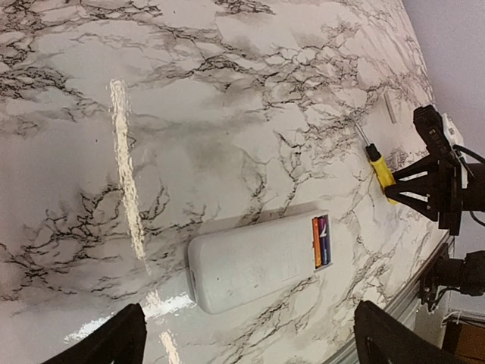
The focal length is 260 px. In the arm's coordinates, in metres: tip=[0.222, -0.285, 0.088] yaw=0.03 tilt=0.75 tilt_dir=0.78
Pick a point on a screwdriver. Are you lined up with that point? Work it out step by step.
Screwdriver: at (384, 174)
Going straight down, the gripper lands at: (181, 274)
Error right in the picture ≈ 0.248 m
Error up in the picture ≈ 0.078 m
Picture right, in the arm's axes = (cos(yaw), sin(yaw)) = (cos(0.03), sin(0.03)) = (1.000, 0.030)
Picture up, in the arm's axes = (-sin(yaw), cos(yaw)) = (-0.030, 1.000)
Move = error right · picture right + error up · picture up = 0.248 · (1.000, 0.030) + 0.078 · (-0.030, 1.000) = (0.246, 0.085) m
New position = tip + move = (0.222, -0.285) + (0.246, 0.085) = (0.468, -0.200) m
Distance to move = √(0.246² + 0.085²) = 0.260 m
Lined up (within 0.02 m)? 0.260 ≥ 0.02, so no
